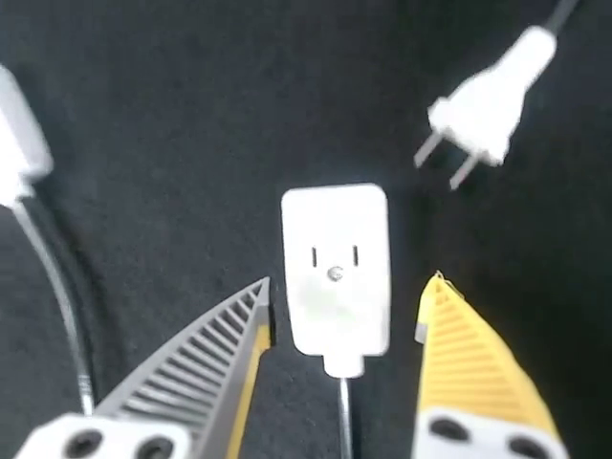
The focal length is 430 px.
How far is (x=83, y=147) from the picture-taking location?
17.2cm

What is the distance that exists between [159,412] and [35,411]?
0.420 ft

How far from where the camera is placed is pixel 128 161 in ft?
0.551

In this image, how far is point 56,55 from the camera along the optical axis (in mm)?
177

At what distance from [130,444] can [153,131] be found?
123 mm

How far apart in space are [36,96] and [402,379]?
0.584 feet

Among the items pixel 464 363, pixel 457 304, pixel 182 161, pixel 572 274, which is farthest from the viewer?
pixel 182 161

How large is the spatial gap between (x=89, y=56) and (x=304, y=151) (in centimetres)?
9.6

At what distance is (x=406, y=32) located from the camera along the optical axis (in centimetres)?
14.9

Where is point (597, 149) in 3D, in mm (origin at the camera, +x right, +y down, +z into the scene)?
(94, -23, 135)

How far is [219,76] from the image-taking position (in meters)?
0.162

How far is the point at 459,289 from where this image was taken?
0.467ft

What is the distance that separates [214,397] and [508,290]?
0.330 ft

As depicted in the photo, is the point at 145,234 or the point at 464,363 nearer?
the point at 464,363

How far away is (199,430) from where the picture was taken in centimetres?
7.6

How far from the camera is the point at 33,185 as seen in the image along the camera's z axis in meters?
0.176

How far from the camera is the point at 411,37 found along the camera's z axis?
0.148 m

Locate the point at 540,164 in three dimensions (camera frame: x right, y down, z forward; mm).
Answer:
(78, -19, 138)

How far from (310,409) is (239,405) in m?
0.064

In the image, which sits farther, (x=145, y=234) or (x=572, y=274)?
(x=145, y=234)

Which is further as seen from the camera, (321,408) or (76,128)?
(76,128)

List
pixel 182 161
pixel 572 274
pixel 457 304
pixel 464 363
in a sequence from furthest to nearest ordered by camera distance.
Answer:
pixel 182 161 > pixel 572 274 > pixel 457 304 > pixel 464 363

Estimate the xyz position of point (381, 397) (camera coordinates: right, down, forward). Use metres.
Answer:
(0.028, 0.058, 0.146)
